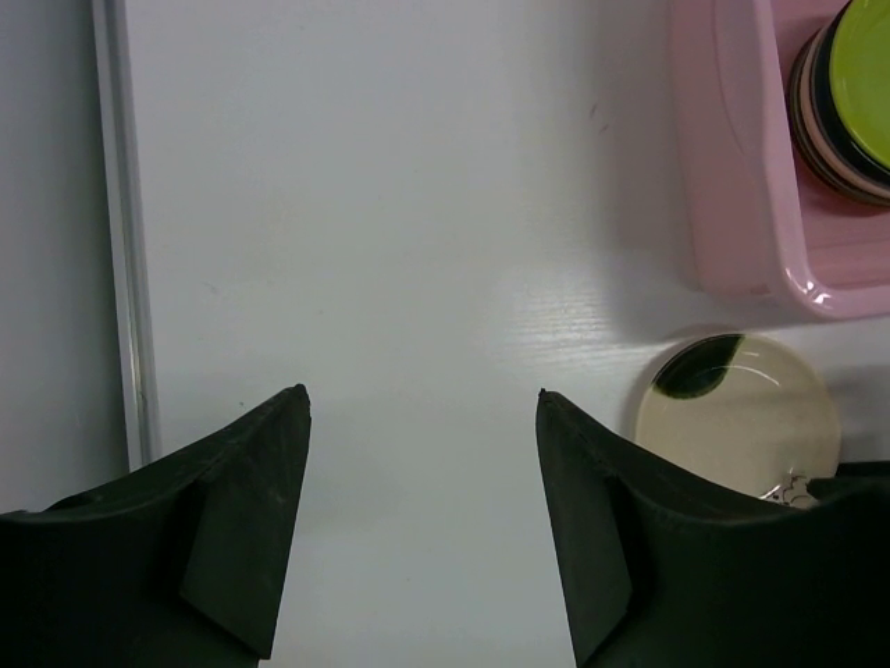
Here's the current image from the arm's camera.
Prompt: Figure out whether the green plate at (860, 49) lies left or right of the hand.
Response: I'm going with right.

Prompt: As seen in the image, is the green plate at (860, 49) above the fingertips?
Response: Yes.

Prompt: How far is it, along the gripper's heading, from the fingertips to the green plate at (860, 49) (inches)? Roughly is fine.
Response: That'd be 11 in.

